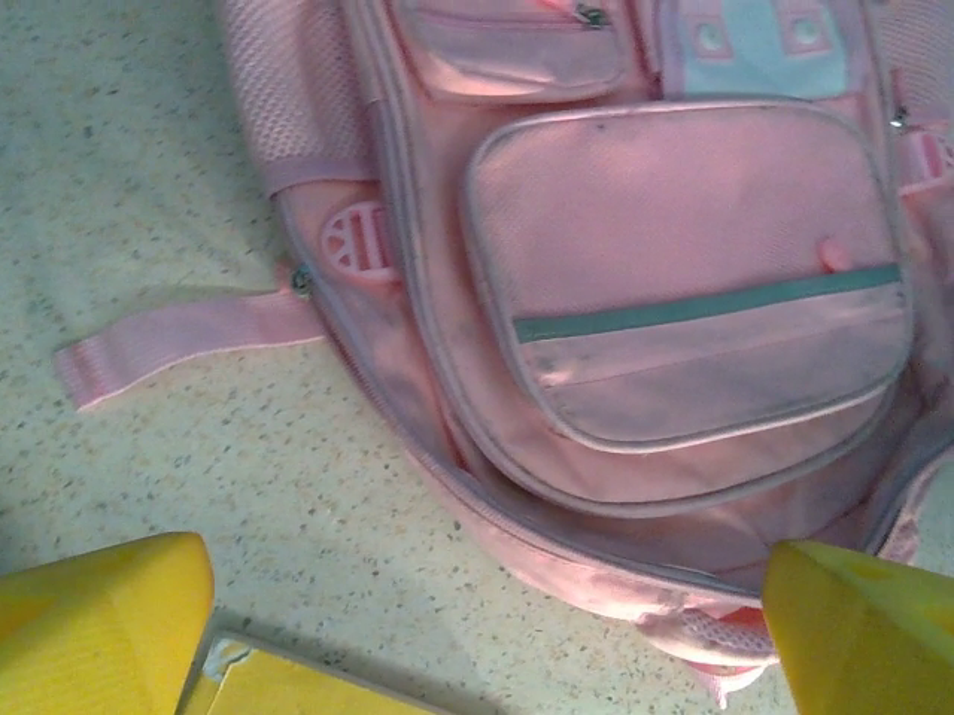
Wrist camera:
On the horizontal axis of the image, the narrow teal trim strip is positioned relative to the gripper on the right.
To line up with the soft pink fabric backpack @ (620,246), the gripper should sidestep right.
